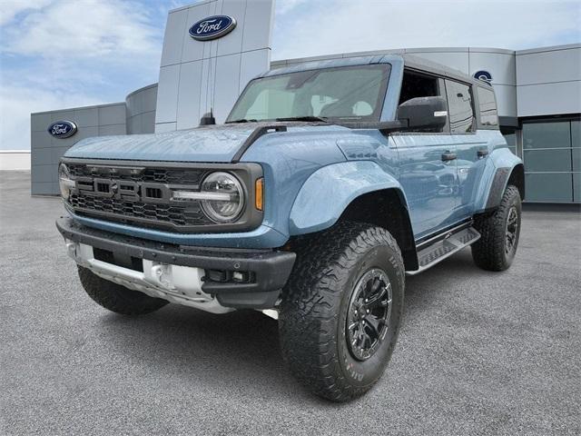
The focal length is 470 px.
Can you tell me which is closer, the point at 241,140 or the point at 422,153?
the point at 241,140

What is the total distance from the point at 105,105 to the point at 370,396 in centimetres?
2070

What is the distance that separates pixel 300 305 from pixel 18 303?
314cm

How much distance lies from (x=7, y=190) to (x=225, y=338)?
25405 millimetres

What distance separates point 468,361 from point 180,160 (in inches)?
82.8

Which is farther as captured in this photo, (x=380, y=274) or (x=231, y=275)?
(x=380, y=274)

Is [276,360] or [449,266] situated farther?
[449,266]

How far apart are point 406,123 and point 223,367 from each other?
186cm

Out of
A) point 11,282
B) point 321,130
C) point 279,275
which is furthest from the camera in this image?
point 11,282

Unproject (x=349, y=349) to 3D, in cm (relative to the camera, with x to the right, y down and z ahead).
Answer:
(30, 67, 237)

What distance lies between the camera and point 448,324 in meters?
3.51

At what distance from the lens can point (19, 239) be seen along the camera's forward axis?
314 inches

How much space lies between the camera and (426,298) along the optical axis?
418 cm

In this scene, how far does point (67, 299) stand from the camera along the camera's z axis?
4250 mm

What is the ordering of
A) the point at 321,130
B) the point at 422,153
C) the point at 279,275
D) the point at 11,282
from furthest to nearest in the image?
the point at 11,282 > the point at 422,153 > the point at 321,130 > the point at 279,275

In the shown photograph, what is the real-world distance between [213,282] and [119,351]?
4.27 ft

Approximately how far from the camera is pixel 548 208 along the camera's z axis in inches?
514

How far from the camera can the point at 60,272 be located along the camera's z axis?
5.37m

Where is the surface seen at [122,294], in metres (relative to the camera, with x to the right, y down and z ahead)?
(-1.23, 0.56, 3.40)

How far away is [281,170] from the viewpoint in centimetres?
208

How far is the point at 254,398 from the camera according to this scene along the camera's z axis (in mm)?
2443

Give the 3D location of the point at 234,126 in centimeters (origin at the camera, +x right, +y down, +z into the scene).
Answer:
(-34, -55, 282)

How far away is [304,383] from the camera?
2.30 meters
